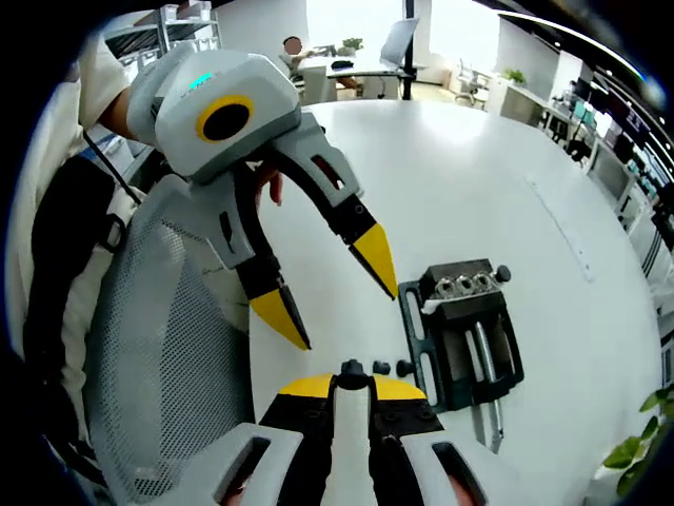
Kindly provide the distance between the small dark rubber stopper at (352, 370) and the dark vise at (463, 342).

I get 0.139 m.

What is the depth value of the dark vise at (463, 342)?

It's 0.198 m away.

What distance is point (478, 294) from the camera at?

About 0.201 m from the camera.

